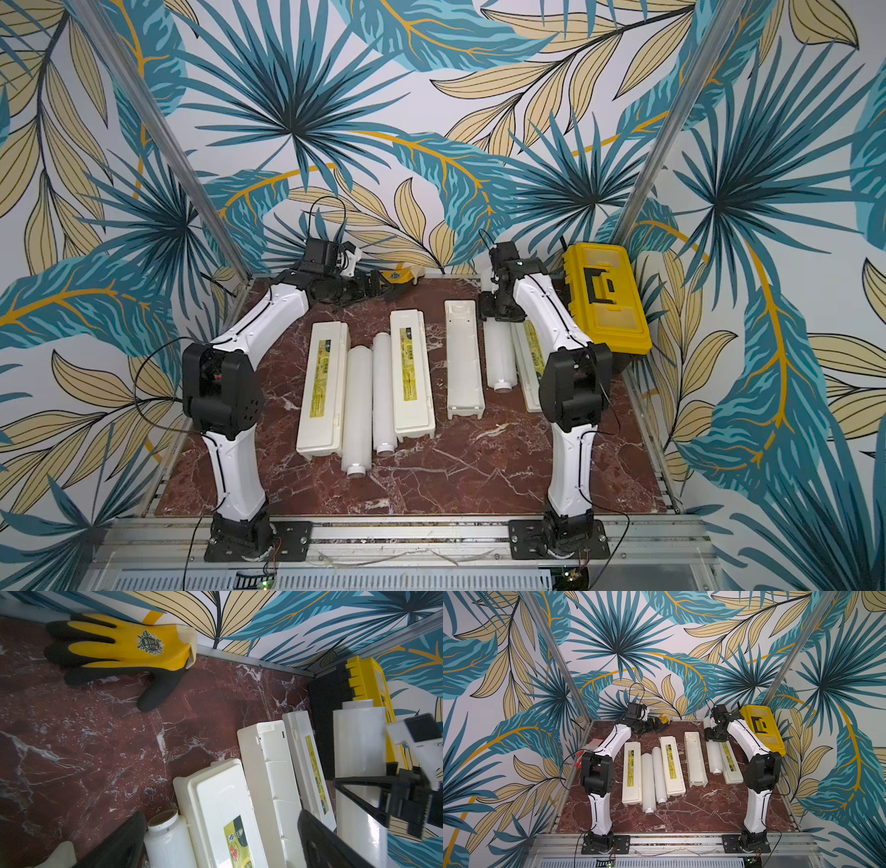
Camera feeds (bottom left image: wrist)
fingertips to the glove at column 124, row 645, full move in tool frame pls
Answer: left 5.6in, up 3.4in and forward 7.6in
